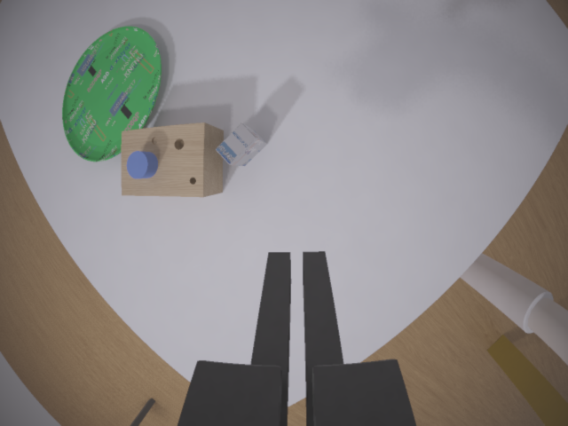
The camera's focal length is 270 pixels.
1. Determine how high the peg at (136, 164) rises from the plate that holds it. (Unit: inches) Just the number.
0.9
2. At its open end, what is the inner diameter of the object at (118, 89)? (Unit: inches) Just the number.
9.3
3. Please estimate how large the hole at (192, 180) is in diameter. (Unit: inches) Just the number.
0.3
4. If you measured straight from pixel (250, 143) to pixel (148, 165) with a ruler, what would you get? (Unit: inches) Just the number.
4.8
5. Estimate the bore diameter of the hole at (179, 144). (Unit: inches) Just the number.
0.5
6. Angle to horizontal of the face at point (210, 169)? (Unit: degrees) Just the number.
90
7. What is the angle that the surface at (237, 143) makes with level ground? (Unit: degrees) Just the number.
0
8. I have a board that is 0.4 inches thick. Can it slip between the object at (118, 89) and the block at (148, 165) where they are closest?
No
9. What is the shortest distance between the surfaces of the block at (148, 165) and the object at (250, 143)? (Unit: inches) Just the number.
0.6
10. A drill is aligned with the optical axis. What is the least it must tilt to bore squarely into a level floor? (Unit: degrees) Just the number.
11
